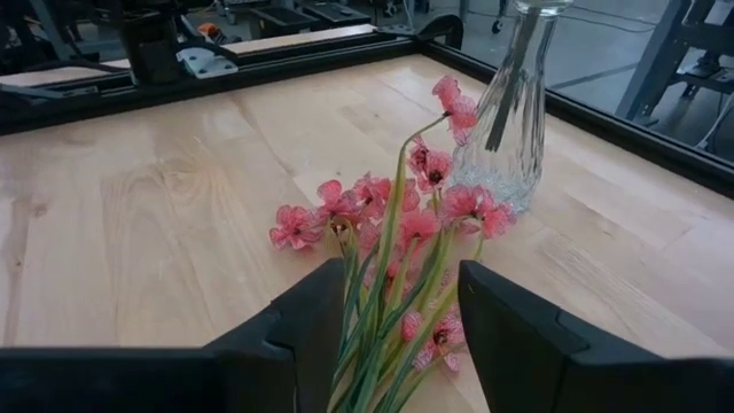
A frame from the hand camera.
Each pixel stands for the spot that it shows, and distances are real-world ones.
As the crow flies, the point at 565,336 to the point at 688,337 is 211 millimetres.
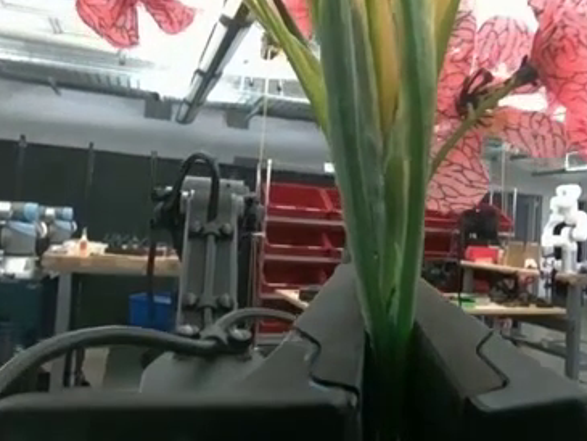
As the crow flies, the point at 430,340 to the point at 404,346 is 7 millimetres.
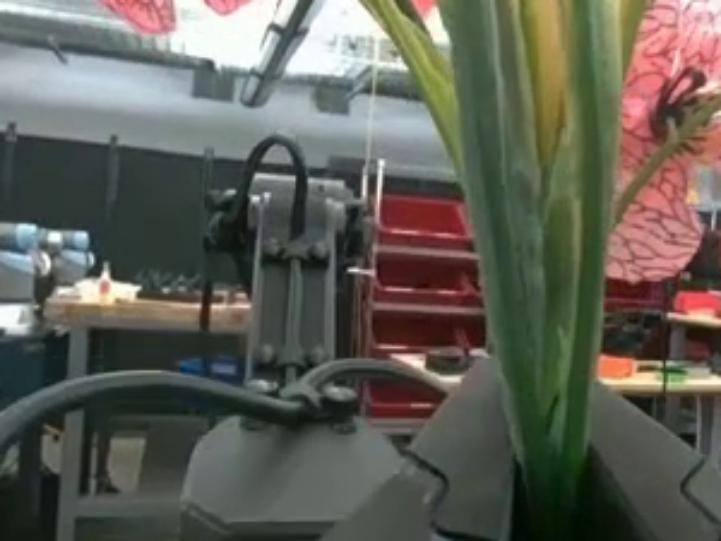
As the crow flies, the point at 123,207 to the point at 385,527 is 4293 millimetres.
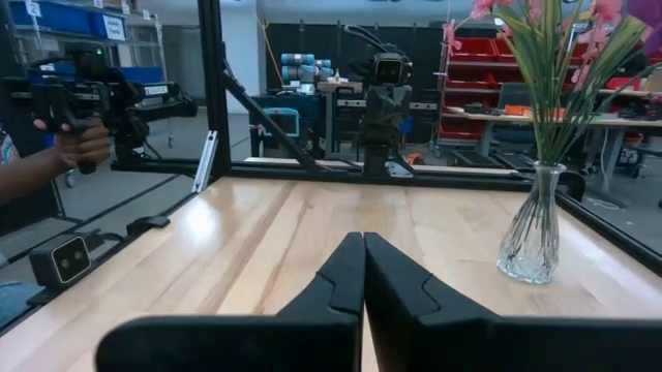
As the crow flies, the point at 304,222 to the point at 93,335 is 315 millimetres.
